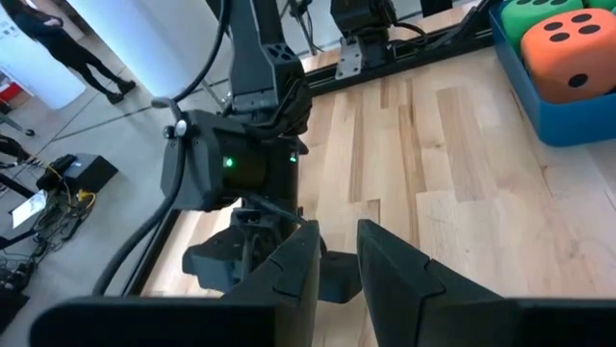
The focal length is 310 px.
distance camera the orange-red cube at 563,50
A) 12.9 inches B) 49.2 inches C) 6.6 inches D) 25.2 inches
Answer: A)
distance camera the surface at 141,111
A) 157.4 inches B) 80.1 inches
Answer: A)
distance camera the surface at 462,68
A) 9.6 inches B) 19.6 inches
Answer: B)
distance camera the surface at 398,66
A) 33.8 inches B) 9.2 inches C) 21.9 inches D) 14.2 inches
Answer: C)
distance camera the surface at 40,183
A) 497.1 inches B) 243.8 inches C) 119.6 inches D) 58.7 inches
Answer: C)
